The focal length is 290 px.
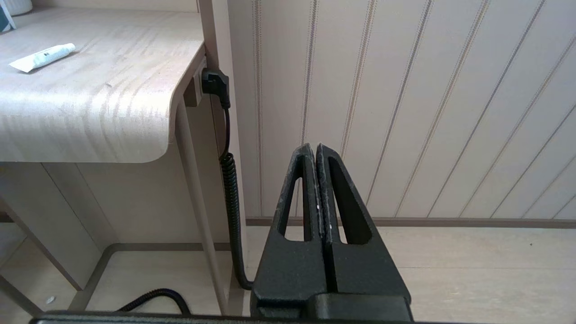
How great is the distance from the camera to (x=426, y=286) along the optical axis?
96.1 cm

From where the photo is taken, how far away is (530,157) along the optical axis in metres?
0.911

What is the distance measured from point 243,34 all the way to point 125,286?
91.6cm

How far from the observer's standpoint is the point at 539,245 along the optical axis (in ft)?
3.611

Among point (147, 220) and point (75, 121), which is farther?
point (147, 220)

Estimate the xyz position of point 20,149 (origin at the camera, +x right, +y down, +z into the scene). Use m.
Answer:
(-0.290, -0.014, 0.307)

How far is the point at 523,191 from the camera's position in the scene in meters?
1.020

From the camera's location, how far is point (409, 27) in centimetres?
65.6

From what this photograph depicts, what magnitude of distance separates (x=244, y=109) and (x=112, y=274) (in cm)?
78.1

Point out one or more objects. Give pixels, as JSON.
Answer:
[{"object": "coiled black cable", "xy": [231, 198]}]

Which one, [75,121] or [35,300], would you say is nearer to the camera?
[75,121]

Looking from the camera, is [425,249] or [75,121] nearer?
[75,121]

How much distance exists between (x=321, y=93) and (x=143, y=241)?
0.839 meters

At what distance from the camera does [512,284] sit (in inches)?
38.55

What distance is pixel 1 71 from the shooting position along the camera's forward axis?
0.318m

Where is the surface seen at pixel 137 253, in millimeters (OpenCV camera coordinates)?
(-578, 340, 1083)

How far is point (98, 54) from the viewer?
373mm

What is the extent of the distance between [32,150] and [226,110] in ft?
0.800
